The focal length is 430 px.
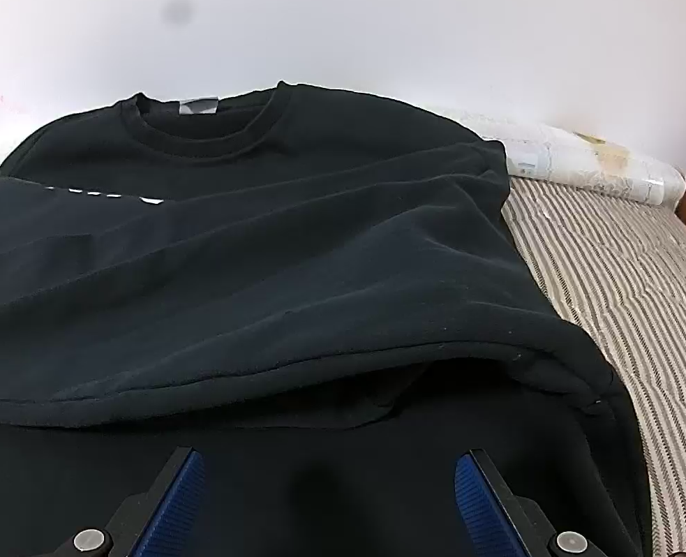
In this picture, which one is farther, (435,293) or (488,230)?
(488,230)

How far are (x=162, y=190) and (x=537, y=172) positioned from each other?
32.6 cm

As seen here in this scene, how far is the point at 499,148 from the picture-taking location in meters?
0.330

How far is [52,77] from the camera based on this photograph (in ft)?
1.215

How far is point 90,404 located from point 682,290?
0.403 m

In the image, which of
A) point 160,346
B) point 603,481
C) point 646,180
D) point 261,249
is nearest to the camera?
point 603,481

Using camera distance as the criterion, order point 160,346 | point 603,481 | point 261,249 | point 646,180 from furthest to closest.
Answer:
point 646,180
point 261,249
point 160,346
point 603,481

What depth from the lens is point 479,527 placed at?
0.088 meters

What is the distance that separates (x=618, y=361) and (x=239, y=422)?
0.210 meters

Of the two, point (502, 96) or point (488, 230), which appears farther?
point (502, 96)

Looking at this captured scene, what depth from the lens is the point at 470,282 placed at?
169 mm

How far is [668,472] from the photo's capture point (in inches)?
6.02

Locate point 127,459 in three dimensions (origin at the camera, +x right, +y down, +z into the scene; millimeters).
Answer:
(-90, 73, 152)

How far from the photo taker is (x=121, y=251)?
240mm

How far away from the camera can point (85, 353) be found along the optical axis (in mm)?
181

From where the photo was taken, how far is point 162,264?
0.213m

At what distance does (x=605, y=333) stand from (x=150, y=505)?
0.255 m

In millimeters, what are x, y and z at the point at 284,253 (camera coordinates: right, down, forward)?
(-31, -14, 225)

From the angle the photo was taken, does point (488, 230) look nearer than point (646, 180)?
Yes

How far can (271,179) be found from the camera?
1.030 feet

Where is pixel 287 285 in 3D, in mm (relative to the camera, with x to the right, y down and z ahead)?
(-26, 3, 206)

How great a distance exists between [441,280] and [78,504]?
6.88 inches

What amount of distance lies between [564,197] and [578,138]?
0.261ft
